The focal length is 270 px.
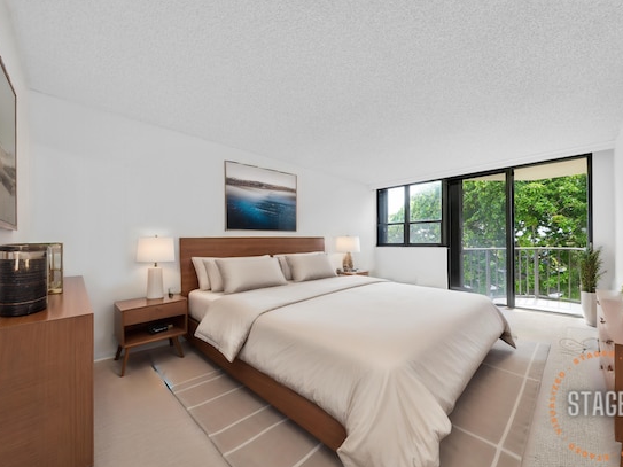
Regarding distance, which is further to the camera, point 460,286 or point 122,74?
point 460,286

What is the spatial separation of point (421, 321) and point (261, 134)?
2546mm

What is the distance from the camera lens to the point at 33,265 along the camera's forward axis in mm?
1239

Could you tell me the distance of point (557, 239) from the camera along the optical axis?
443 centimetres

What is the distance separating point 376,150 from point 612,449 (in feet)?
10.7

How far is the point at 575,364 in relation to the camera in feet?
7.59

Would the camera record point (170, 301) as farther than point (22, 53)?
Yes

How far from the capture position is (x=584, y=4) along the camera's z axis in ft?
4.54

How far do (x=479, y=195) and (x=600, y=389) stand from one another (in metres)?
3.26

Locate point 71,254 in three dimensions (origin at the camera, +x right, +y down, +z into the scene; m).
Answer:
(-2.13, 0.19, 2.40)

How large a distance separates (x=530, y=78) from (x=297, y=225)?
3.11 m

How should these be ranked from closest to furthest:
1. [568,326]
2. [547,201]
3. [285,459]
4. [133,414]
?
1. [285,459]
2. [133,414]
3. [568,326]
4. [547,201]

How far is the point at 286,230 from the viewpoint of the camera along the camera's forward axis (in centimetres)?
410

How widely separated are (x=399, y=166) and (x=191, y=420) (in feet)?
13.6

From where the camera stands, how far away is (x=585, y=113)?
2.53 meters

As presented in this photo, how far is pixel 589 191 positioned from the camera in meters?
3.60

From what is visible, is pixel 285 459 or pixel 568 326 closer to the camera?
pixel 285 459

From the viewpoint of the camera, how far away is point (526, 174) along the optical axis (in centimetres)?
419

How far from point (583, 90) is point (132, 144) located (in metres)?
4.04

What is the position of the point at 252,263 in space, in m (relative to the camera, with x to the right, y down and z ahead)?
(-0.67, 0.34, 3.06)

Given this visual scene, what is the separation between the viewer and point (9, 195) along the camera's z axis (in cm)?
152

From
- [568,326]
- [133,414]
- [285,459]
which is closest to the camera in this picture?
[285,459]

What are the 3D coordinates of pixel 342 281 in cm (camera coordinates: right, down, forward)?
(39, 61, 333)
